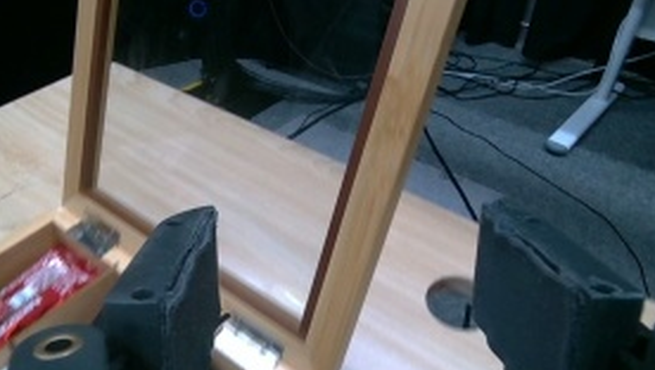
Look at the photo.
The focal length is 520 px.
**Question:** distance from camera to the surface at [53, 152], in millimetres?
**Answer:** 516 millimetres

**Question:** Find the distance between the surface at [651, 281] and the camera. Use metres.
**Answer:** 1.233 metres

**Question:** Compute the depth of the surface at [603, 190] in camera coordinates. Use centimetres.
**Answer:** 147.6 centimetres

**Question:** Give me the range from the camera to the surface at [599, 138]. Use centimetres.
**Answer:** 166.6 centimetres

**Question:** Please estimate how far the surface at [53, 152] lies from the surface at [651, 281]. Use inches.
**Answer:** 50.8 inches

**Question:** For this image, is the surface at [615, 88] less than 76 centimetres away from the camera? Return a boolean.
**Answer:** False

